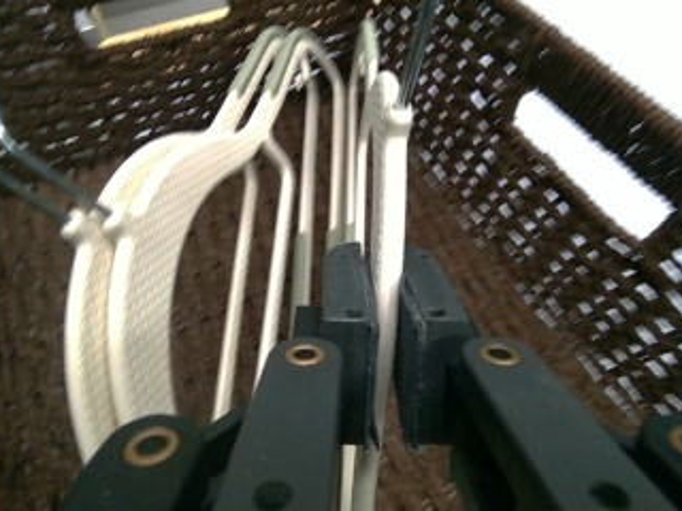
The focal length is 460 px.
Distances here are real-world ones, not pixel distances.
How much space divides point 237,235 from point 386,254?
18.6 centimetres

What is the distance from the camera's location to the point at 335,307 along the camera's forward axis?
0.274 ft

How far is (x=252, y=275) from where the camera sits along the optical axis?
251 millimetres

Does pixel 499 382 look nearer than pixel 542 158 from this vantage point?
Yes

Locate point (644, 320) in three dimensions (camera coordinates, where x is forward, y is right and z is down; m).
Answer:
(0.198, 0.129, 0.028)

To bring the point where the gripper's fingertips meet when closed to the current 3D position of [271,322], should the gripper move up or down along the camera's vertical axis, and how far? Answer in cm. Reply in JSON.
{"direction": "down", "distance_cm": 2.6}

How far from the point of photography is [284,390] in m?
0.064

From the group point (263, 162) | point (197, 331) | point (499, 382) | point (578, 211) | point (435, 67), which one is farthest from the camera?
point (263, 162)

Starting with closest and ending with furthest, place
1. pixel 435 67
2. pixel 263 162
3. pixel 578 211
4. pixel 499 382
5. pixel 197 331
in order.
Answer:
pixel 499 382 < pixel 578 211 < pixel 197 331 < pixel 435 67 < pixel 263 162

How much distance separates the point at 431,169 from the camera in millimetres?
293

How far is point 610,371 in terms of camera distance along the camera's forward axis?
0.732 ft

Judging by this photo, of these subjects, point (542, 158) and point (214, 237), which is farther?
point (214, 237)

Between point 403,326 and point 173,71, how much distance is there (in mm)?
244

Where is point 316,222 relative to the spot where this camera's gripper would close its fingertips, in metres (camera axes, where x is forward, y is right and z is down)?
(0.159, -0.021, -0.027)

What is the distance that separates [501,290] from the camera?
0.834ft

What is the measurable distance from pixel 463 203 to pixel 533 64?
3.70 inches

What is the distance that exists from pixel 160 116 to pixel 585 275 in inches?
10.03

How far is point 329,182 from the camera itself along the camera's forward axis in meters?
0.288

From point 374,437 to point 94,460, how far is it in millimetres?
49

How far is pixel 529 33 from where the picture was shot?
0.633 ft

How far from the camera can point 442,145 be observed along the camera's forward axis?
27.6 centimetres

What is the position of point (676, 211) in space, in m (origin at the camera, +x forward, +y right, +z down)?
(0.167, 0.120, -0.016)

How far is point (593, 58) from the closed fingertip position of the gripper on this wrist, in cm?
13.5

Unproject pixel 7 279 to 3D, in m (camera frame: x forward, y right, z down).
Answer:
(0.239, -0.177, 0.013)

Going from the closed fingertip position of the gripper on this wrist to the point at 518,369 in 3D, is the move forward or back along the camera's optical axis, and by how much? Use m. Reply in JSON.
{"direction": "back", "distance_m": 0.044}

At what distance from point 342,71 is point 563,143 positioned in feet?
0.532

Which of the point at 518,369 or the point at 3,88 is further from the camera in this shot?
the point at 3,88
